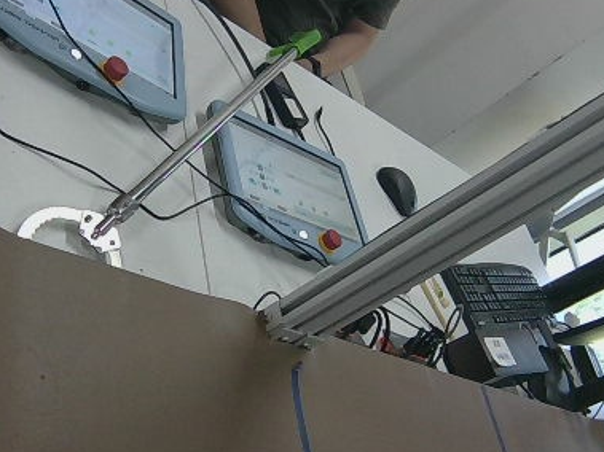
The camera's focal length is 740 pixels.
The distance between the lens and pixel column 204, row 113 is 42.1 inches.
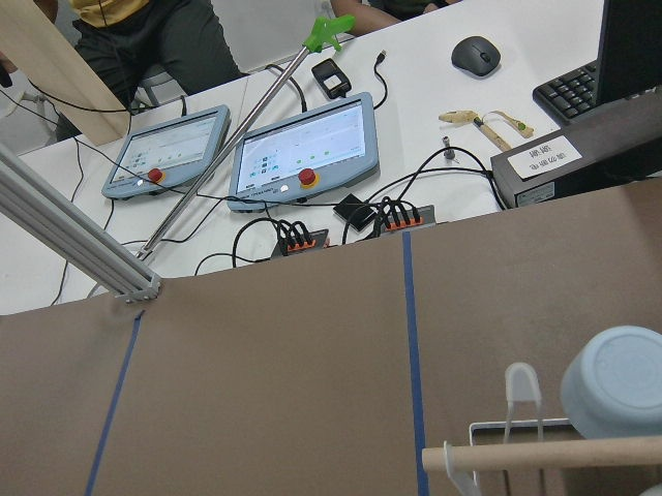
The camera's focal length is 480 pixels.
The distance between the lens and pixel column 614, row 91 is 21.9 inches.
